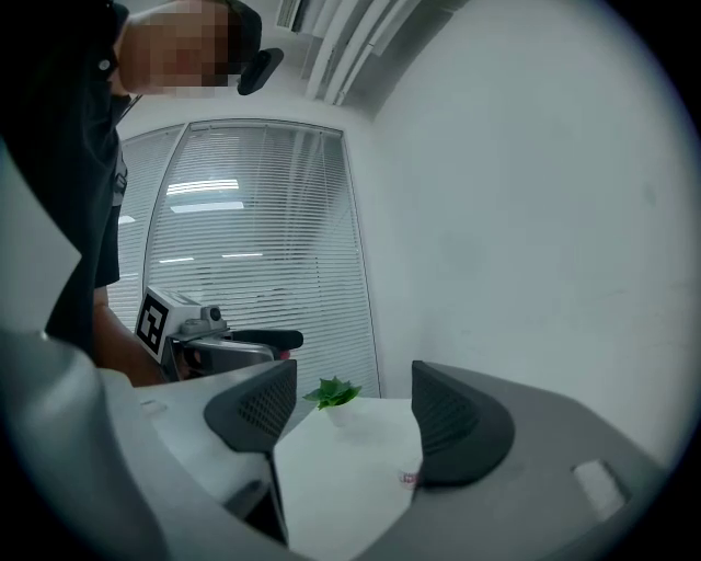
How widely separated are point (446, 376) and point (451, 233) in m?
0.860

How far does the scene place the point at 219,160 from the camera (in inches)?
26.19

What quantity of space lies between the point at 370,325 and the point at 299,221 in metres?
0.655

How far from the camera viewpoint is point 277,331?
0.212 metres

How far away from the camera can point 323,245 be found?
83.2 cm

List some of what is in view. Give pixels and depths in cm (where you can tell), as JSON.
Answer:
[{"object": "container", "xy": [408, 478]}, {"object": "plant", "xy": [334, 391], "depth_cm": 49.1}]

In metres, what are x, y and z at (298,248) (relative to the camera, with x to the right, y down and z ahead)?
(-0.258, -0.146, 0.779)

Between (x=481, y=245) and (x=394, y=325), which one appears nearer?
(x=481, y=245)

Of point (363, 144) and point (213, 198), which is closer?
point (213, 198)

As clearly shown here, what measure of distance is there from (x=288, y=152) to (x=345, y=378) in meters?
1.322

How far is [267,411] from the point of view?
58 mm

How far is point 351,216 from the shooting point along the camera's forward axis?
929 millimetres

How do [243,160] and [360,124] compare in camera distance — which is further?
[360,124]

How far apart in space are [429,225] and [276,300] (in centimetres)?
87.5

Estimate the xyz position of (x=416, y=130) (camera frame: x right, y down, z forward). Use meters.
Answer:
(0.425, -0.960, 0.829)

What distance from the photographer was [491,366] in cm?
55.5

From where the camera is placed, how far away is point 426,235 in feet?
2.852

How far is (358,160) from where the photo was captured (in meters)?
1.023
